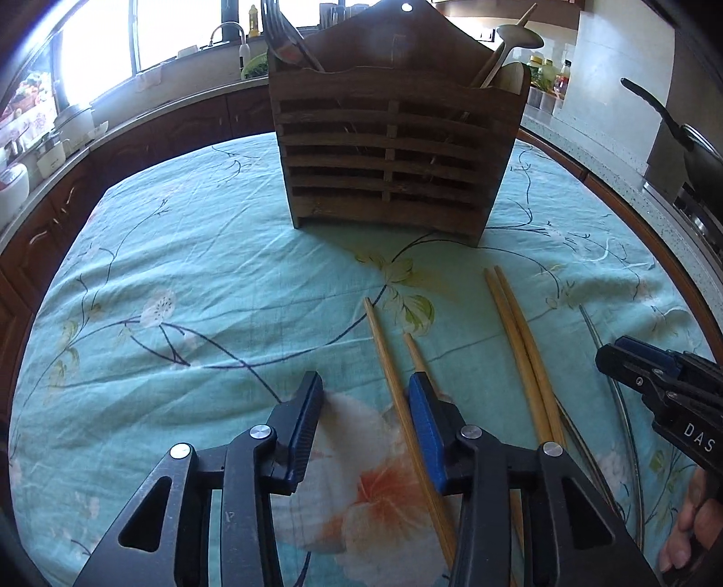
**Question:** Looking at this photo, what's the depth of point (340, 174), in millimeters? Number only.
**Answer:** 163

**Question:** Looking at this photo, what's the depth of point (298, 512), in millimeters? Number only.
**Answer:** 88

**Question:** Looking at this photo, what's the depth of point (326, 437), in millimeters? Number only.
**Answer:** 110

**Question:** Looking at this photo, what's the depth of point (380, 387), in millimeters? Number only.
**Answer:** 125

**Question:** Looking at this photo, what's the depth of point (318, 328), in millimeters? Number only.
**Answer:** 143

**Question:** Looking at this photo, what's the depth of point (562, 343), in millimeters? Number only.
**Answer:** 141

